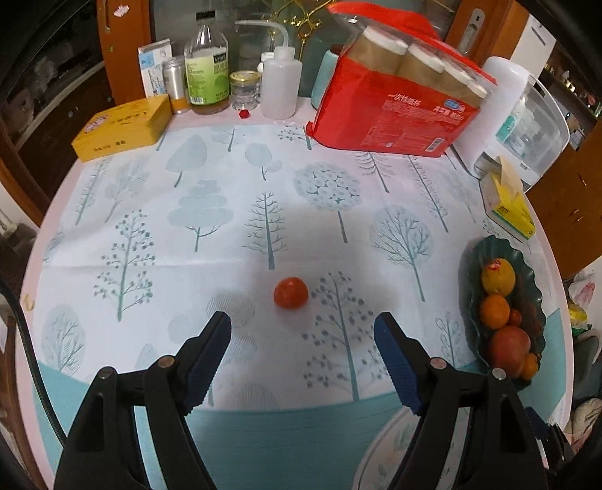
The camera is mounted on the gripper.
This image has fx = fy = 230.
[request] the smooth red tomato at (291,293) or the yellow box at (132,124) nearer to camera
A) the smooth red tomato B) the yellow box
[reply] A
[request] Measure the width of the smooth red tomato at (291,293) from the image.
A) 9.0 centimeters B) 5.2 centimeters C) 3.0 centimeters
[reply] C
